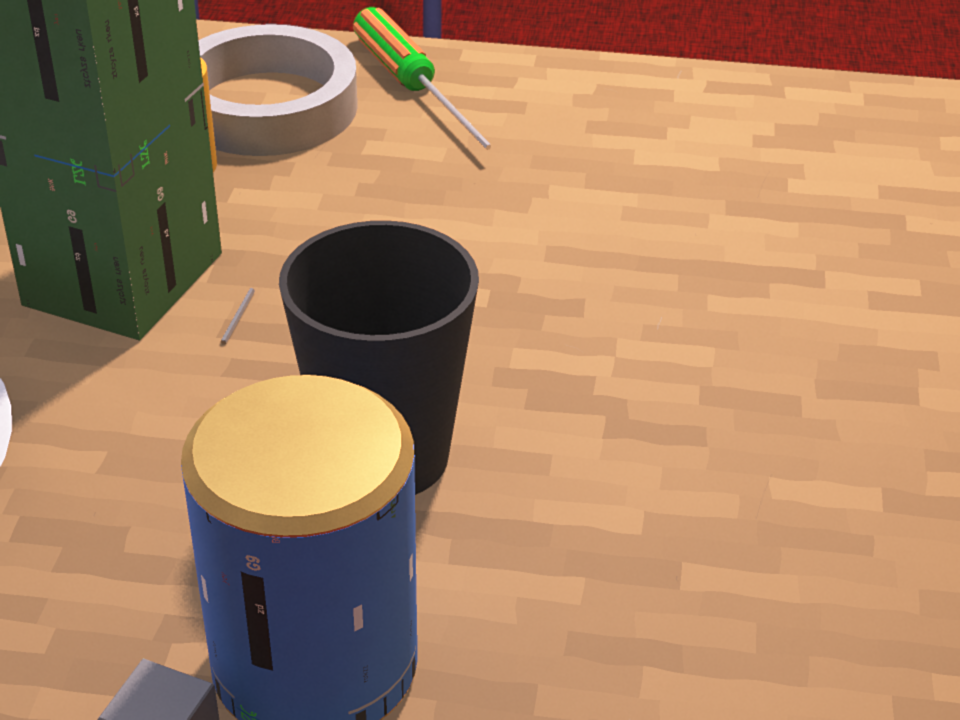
Which has the lower depth value, the screwdriver located at (403,59) or the can located at (305,549)?
can
Which has the lower depth value, point (571,72) or point (75,403)?
point (75,403)
Which has the lower depth value, point (113,705) or point (19,98)?
point (113,705)
Which has the lower depth value, point (118,320) or point (402,501)?
point (402,501)
Distance of point (352,495) from the lens (mm)? No need to be exact. Just the number.
487
Measure the straight-line distance from the screwdriver located at (403,59) to point (19,98). Report lengths in mm. No need to be exact. Just the number.
276
